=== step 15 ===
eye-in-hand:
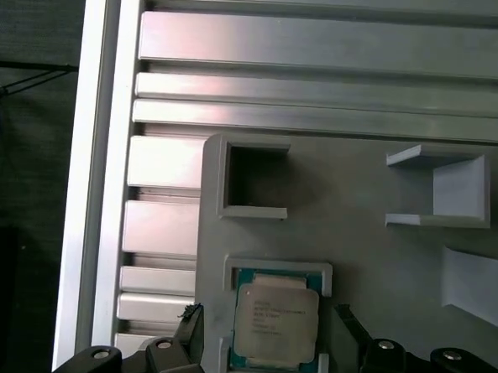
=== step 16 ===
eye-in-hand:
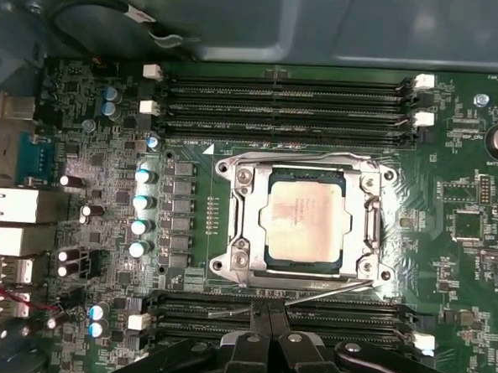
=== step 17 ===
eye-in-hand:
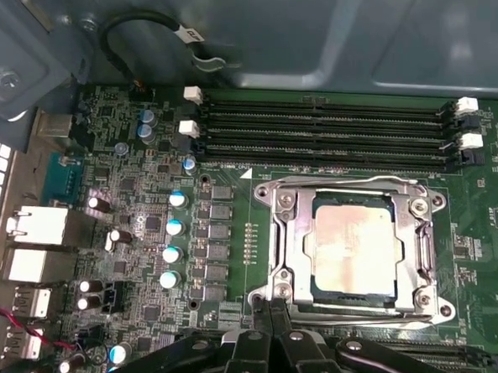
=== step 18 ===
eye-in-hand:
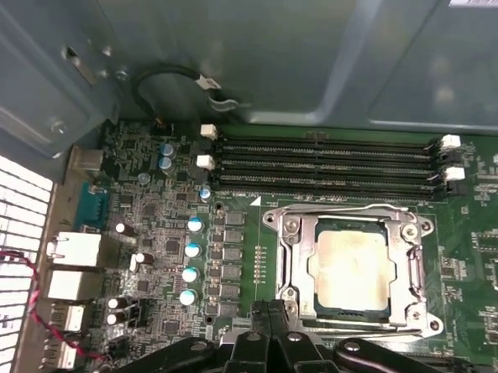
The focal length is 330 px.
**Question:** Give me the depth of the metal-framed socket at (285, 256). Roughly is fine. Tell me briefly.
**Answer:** Looks like 194 mm.

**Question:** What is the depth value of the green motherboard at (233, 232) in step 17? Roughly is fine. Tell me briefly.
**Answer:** Depth: 177 mm.

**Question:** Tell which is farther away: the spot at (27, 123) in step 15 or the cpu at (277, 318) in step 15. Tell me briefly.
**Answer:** The spot at (27, 123) in step 15.

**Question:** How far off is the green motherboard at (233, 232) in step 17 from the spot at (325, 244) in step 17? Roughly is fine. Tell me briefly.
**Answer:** approx 48 mm

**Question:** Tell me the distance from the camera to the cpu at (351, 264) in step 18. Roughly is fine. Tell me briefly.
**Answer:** Roughly 188 mm.

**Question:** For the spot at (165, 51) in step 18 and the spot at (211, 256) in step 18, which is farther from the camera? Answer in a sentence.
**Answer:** The spot at (211, 256) in step 18 is the more distant one.

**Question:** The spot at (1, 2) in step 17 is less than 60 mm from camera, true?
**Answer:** no

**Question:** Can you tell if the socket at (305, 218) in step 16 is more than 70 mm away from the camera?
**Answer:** yes

